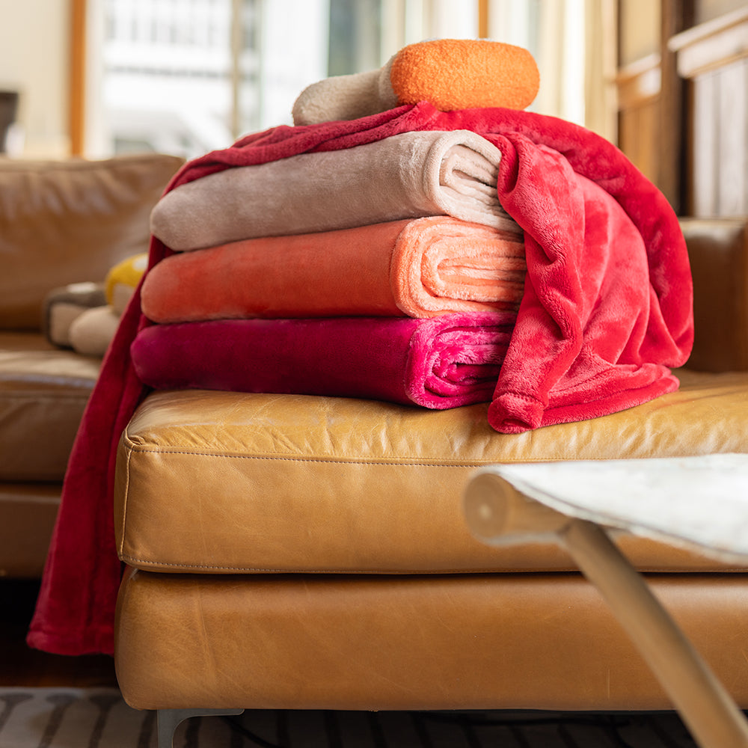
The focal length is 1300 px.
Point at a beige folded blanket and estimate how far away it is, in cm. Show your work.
Pixel: (339, 190)
Opposite edges: (151, 217), (495, 169)
Span in pixels = √((495 − 151)² + (217 − 169)²) = 347 px
True span ≈ 38.4 cm
Depth = focal length × true span ÷ span in pixels = 1300 × 38.4 ÷ 347 = 143.9 cm
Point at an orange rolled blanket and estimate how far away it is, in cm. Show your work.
Pixel: (344, 273)
Opposite edges: (143, 288), (523, 261)
Span in pixels = √((523 − 143)² + (288 − 261)²) = 381 px
True span ≈ 41.8 cm
Depth = focal length × true span ÷ span in pixels = 1300 × 41.8 ÷ 381 = 142.6 cm
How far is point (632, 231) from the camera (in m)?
1.535
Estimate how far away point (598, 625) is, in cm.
132.1
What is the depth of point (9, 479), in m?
1.754
